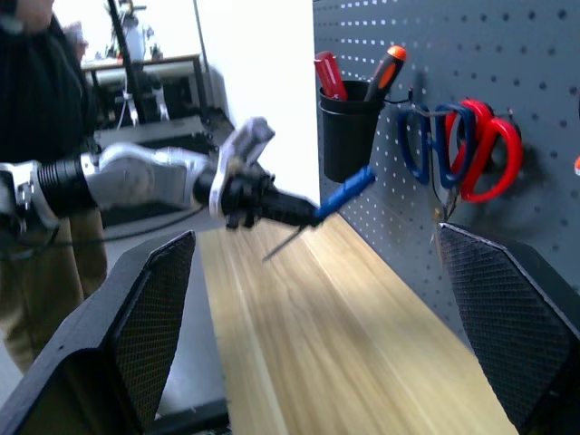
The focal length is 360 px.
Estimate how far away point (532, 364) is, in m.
0.07
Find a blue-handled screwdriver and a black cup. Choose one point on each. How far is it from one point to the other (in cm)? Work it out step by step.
Blue-handled screwdriver: at (363, 178), depth ≈ 34.9 cm
Black cup: at (349, 121), depth ≈ 43.0 cm
Offset in the image plane ≈ 7.7 cm
Depth offset = 43.0 − 34.9 = 8.1 cm
Distance = √(offset in the image plane² + depth offset²) = √(7.7² + 8.1²) = 11.2 cm
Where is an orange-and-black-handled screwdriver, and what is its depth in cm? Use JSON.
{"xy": [391, 63], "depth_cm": 38.8}
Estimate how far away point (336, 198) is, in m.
0.36
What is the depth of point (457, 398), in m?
0.37
